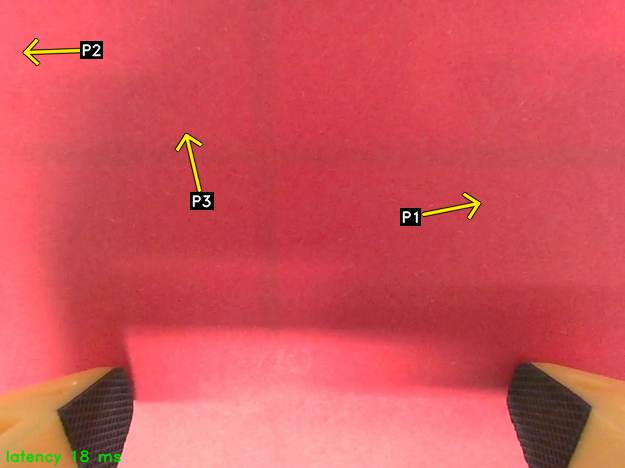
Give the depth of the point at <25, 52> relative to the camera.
7.5 cm
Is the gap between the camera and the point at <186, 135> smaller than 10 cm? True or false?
true
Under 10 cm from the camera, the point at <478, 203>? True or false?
true
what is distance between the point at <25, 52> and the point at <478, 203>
9.0 cm
